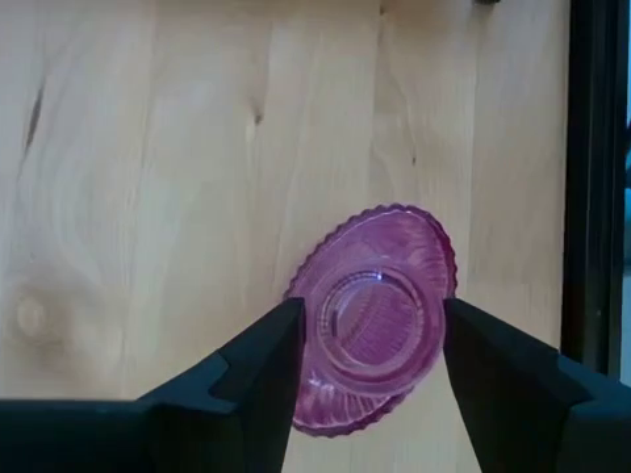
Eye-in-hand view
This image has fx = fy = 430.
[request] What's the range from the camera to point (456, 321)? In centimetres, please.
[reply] About 9.2 centimetres.
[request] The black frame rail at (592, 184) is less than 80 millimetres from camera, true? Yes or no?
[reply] No.
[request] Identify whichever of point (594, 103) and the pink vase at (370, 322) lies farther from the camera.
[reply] Point (594, 103).
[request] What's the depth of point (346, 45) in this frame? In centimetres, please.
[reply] About 18.2 centimetres.
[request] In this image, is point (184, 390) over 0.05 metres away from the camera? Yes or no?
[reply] Yes.
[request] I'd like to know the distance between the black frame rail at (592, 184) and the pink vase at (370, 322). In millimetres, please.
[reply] About 145 millimetres.
